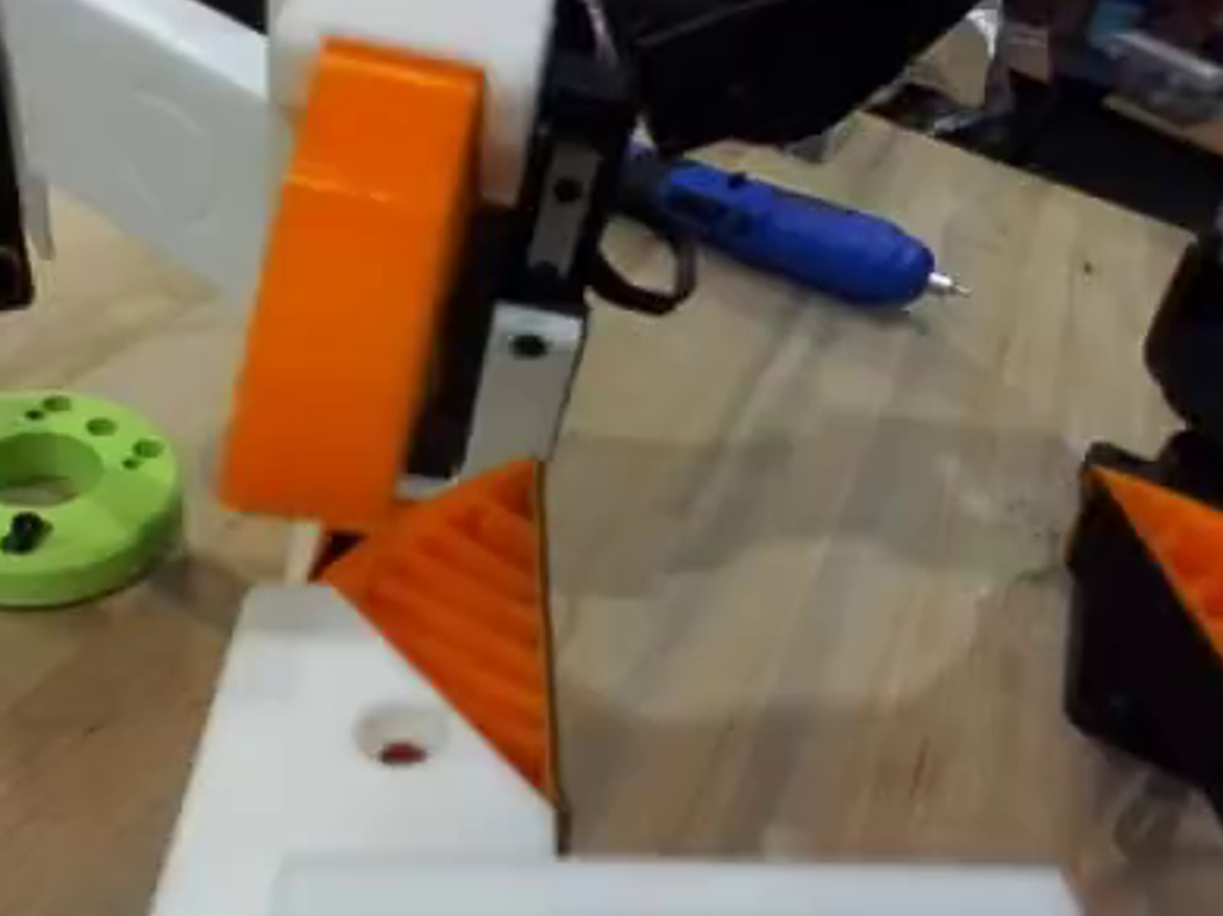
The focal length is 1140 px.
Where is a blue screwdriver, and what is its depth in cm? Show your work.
Position in the image: (826, 246)
Opposite edges: (782, 274), (806, 196)
Apparent size = √((806 − 782)² + (274 − 196)²) = 82 px
Real size ≈ 4.3 cm
Distance = focal length × real size ÷ apparent size = 1140 × 4.3 ÷ 82 = 59.8 cm
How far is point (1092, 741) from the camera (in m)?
0.41
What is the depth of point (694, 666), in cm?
39.3
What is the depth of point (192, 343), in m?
0.47
